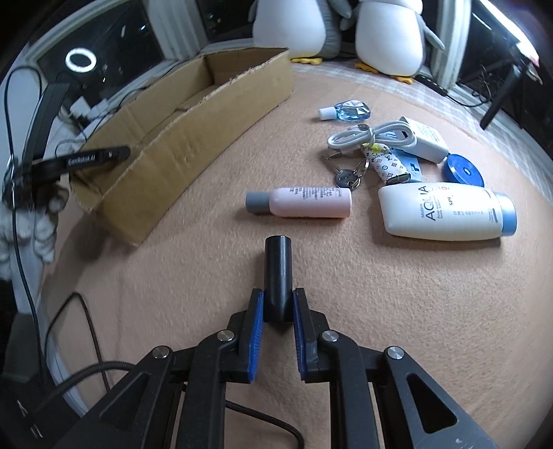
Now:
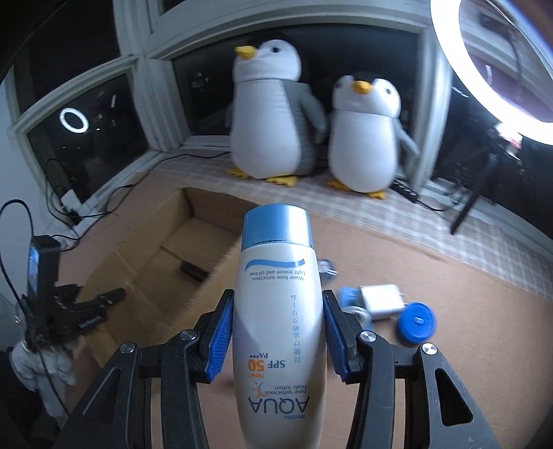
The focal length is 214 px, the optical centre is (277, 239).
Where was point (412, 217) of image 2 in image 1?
[442, 103]
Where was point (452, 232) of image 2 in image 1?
[482, 127]
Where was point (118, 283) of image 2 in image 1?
[122, 142]
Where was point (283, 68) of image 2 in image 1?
out of view
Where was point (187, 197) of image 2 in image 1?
[208, 65]
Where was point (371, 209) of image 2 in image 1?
[400, 87]
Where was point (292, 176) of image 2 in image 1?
[318, 58]
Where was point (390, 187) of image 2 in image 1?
[417, 77]
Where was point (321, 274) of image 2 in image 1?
[355, 108]
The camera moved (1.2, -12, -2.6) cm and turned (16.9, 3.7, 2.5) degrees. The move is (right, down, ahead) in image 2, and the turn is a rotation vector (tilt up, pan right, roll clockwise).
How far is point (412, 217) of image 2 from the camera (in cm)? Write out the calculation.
Match in image 1: (442, 103)
Lens distortion: too large to triangulate
Depth ≈ 31.0 cm
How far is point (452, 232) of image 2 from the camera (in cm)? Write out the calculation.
Match in image 1: (482, 127)
Lens distortion: too large to triangulate
Depth ≈ 27.5 cm
